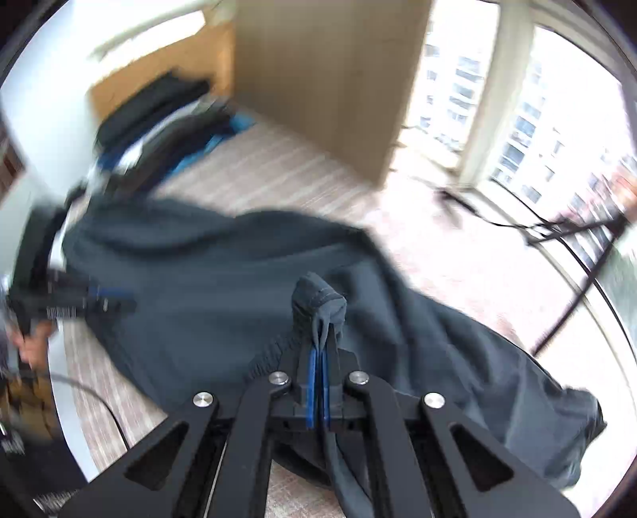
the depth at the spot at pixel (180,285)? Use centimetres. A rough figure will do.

23 cm.

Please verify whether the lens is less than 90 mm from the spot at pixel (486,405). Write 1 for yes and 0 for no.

0

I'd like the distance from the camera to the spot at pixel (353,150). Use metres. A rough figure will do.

About 0.31 m from the camera.

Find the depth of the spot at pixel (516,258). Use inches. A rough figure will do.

Approximately 9 in.

